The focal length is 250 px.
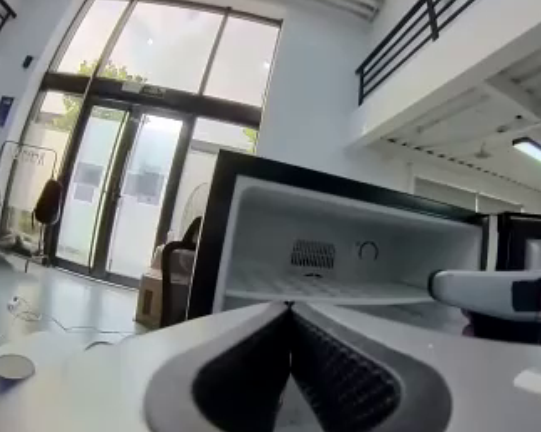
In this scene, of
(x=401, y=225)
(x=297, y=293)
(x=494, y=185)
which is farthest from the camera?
(x=494, y=185)

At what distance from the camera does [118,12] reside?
9.803ft

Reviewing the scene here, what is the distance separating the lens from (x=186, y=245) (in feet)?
4.086

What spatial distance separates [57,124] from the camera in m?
2.865

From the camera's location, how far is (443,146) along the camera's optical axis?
9.726ft

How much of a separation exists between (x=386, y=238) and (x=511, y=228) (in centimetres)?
25.2

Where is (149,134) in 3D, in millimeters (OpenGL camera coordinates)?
(-1649, 1063, -3146)

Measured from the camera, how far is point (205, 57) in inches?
127.21

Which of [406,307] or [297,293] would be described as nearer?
[297,293]

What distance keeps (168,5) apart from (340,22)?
9.356ft

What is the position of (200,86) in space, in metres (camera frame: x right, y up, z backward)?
(-1.018, 1.806, -3.216)

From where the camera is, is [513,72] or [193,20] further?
[193,20]

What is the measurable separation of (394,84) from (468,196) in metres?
2.731

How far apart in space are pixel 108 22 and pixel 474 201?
6.834 meters

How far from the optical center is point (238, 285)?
0.297m

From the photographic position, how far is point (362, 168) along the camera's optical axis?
3234 millimetres

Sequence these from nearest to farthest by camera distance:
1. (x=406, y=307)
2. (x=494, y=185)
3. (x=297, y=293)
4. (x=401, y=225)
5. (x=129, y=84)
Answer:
(x=297, y=293) → (x=401, y=225) → (x=406, y=307) → (x=129, y=84) → (x=494, y=185)

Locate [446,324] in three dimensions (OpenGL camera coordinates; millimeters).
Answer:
(279, -184, -349)

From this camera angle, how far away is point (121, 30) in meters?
3.012

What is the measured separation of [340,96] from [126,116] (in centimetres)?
301.3

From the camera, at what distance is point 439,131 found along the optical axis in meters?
2.567

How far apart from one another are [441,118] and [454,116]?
0.498 feet

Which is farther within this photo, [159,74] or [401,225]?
[159,74]
